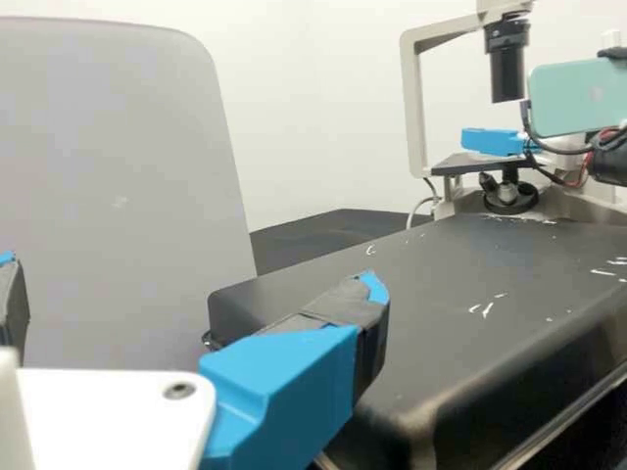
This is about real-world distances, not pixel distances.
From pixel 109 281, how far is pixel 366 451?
0.252 meters

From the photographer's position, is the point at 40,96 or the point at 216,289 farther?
the point at 216,289

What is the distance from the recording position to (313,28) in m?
1.233

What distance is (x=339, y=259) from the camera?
42.2 centimetres

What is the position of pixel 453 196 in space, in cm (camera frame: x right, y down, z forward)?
(21.2, -6.0, 65.8)

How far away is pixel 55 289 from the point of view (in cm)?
33.0

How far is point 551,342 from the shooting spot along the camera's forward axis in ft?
0.762

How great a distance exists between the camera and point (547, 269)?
0.325 meters

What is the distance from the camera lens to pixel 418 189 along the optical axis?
3.674 feet

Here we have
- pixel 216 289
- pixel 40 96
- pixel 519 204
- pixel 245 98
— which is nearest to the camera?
pixel 40 96

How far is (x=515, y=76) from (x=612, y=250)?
0.340 meters

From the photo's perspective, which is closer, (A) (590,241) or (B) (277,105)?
(A) (590,241)

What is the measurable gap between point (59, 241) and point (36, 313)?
54mm

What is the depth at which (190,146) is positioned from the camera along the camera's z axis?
1.279 feet

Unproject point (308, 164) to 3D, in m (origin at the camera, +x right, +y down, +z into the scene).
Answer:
(-0.009, -0.208, 1.266)

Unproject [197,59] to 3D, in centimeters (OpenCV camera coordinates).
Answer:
(-10.1, -15.7, 39.1)

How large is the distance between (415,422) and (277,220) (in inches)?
41.60

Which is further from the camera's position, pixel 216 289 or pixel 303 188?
pixel 303 188

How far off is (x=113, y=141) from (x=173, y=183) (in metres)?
0.057

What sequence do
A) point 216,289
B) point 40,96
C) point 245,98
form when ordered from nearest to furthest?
point 40,96, point 216,289, point 245,98

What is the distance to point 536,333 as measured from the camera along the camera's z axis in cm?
23.7

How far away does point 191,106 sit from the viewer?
389 millimetres

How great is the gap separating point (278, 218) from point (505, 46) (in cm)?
75.0
